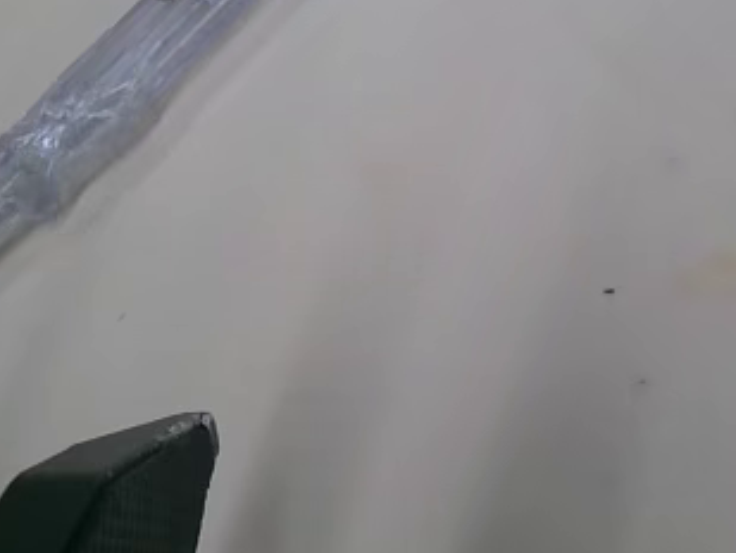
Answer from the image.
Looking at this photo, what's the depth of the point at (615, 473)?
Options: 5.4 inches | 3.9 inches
5.4 inches
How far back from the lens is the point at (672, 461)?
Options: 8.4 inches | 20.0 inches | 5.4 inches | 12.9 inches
5.4 inches
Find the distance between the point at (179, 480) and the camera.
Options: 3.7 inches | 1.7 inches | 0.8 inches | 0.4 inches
3.7 inches
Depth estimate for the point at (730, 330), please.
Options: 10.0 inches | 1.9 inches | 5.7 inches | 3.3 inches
5.7 inches
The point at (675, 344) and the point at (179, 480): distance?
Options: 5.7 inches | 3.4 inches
3.4 inches
